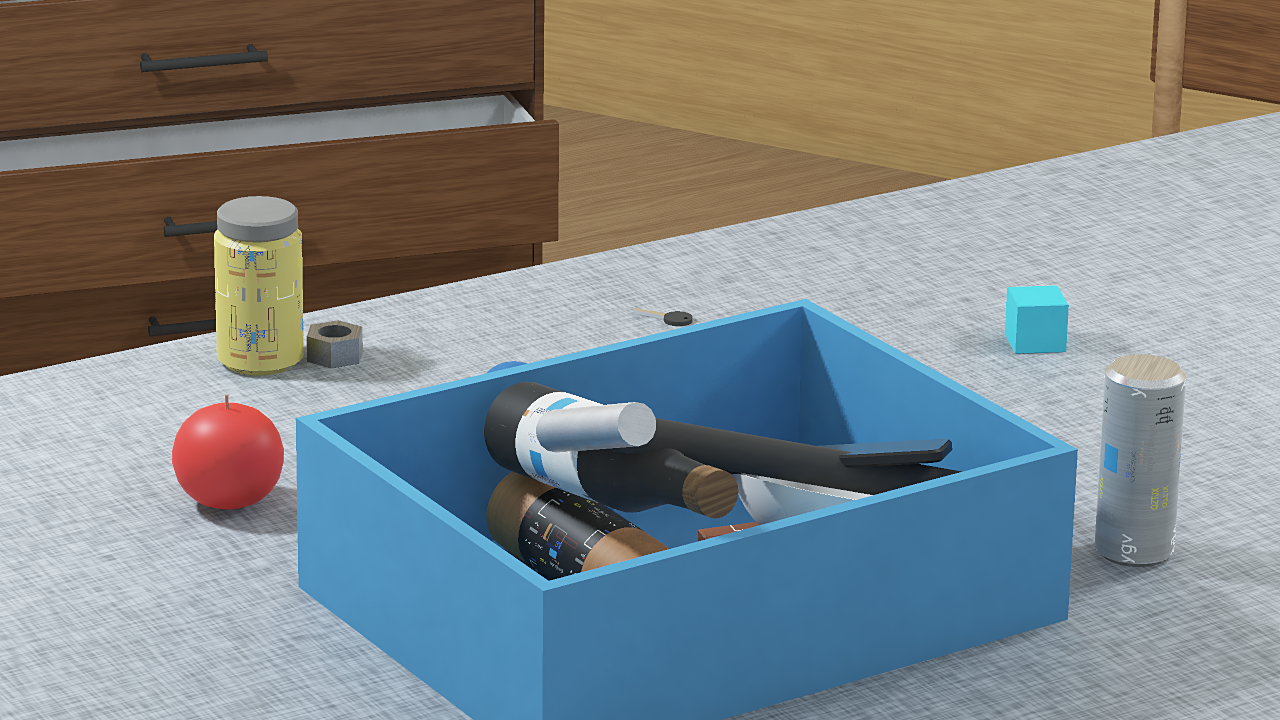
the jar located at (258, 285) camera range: 3.15 metres
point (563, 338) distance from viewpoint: 3.26 metres
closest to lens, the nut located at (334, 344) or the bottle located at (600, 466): The bottle
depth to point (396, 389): 3.17 metres
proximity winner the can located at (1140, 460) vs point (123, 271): The can located at (1140, 460)
